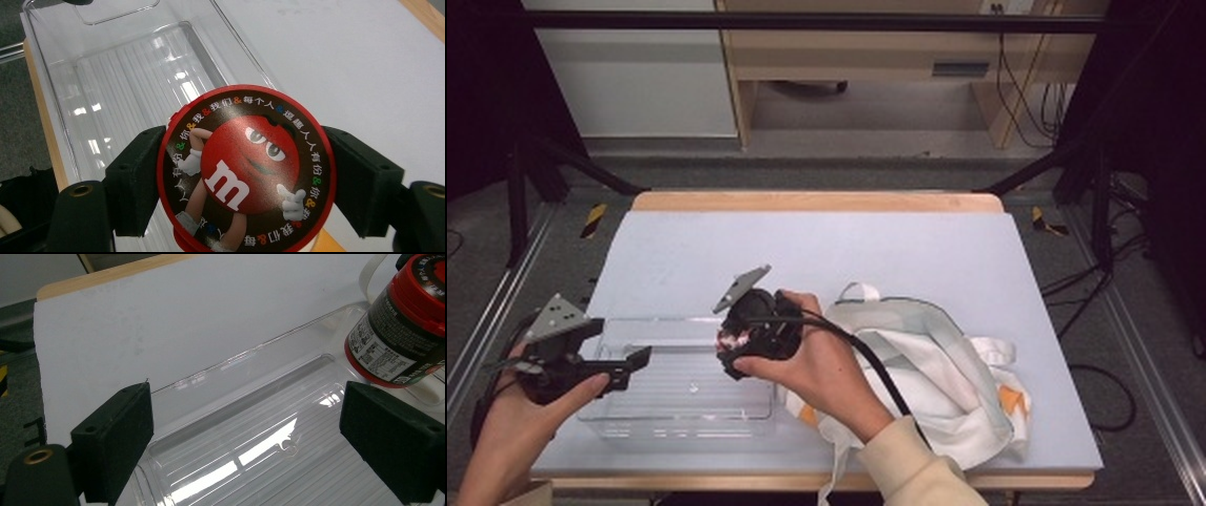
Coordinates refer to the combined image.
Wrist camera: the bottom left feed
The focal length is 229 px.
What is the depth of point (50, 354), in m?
0.300
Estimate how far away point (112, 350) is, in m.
0.304
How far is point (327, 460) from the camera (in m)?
0.221
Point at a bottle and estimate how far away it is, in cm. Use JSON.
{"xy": [399, 322], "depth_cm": 14.6}
